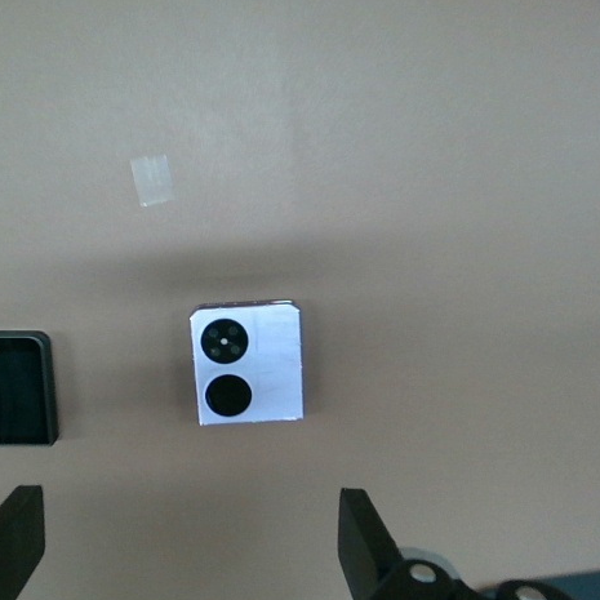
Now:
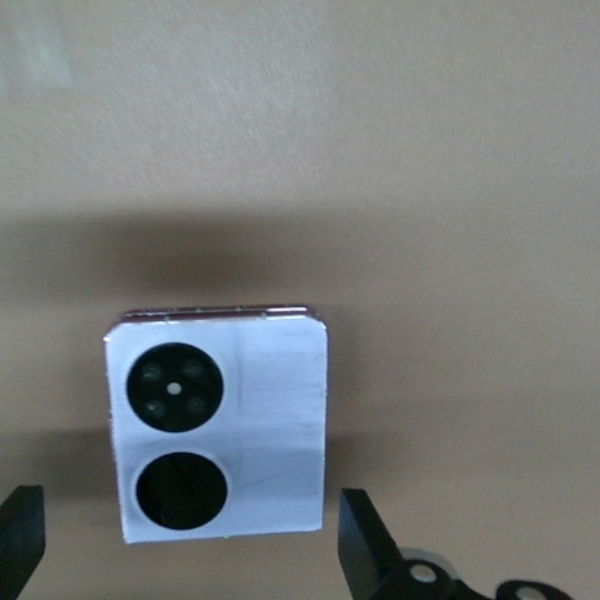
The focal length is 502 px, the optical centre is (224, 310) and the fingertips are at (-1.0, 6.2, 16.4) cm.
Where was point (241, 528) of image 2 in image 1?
[260, 416]
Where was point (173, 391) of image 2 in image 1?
[224, 343]
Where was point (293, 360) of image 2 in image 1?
[282, 326]
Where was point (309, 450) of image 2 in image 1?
[292, 374]
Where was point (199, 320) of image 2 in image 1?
[235, 308]
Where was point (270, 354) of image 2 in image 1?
[271, 323]
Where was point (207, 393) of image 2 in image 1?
[241, 343]
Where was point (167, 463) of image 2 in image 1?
[220, 380]
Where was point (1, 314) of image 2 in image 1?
[138, 307]
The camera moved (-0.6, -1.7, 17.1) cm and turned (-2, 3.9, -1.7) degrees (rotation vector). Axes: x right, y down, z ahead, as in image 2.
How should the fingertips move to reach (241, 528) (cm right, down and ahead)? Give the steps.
In image 1: (260, 416)
Lens distortion: small
With the camera's turn undone = (260, 416) rotated by (2, -3.9, 1.7) degrees = (223, 398)
Disparity in y = 398 - 528 = -130 px
Pixels from centre = 398 - 310 = 88 px
Depth = (focal length × move down - pixels from centre × move ahead) / disparity = (502 × (-1.7) - 88 × 17.1) / (-130) = (-853.4 - 1504.8) / (-130) = -2358.2 / (-130) = 18.1 cm
Right of the camera = (x - centre x) × depth / focal length = (241 - 224) × 18.1 / 502 = 0.6 cm
Down from the camera = (y - centre y) × depth / focal length = (528 - 310) × 18.1 / 502 = 7.9 cm
From the fingertips = (right, down, depth) - fingertips = (0.6, 7.9, 18.1) - (-1.0, 6.2, 16.4) = (1.6, 1.7, 1.7) cm
Between the fingers? no
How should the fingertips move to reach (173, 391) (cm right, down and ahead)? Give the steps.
In image 1: (224, 343)
Lens distortion: small
With the camera's turn undone = (224, 343) rotated by (2, -3.9, 1.7) degrees = (189, 325)
Disparity in y = 325 - 391 = -66 px
Pixels from centre = 325 - 310 = 15 px
Depth = (focal length × move down - pixels from centre × move ahead) / disparity = (502 × (-1.7) - 15 × 17.1) / (-66) = (-853.4 - 256.5) / (-66) = -1109.9 / (-66) = 16.8 cm
Right of the camera = (x - centre x) × depth / focal length = (173 - 224) × 16.8 / 502 = -1.7 cm
Down from the camera = (y - centre y) × depth / focal length = (391 - 310) × 16.8 / 502 = 2.7 cm
From the fingertips = (right, down, depth) - fingertips = (-1.7, 2.7, 16.8) - (-1.0, 6.2, 16.4) = (-0.7, -3.5, 0.4) cm
Between the fingers? no
